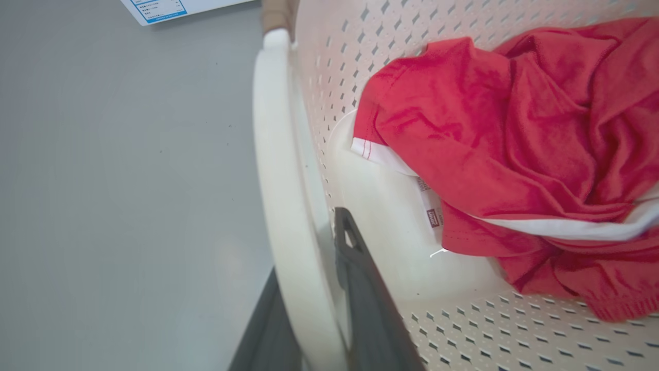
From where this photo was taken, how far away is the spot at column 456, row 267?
about 20.0 cm
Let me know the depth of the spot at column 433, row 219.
about 20.6 cm
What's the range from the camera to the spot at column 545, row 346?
about 13.6 cm
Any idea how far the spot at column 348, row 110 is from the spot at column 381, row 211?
about 8.7 cm
